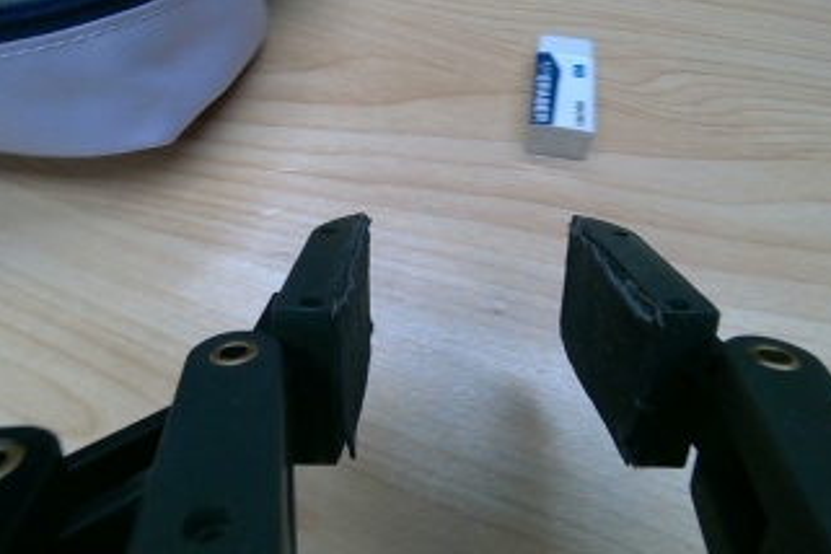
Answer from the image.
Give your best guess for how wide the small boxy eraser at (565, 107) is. 1.7 centimeters
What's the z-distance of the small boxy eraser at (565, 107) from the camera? 15.6 centimeters
